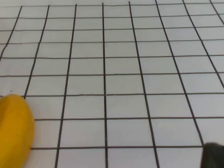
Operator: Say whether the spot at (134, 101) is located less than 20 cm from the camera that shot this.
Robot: Nope
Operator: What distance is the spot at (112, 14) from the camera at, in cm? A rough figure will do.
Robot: 57 cm
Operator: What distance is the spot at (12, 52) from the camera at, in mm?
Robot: 464 mm
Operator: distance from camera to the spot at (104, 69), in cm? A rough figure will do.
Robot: 44 cm
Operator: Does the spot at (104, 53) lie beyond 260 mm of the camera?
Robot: Yep
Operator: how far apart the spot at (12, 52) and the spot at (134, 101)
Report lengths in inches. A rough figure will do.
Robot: 8 in
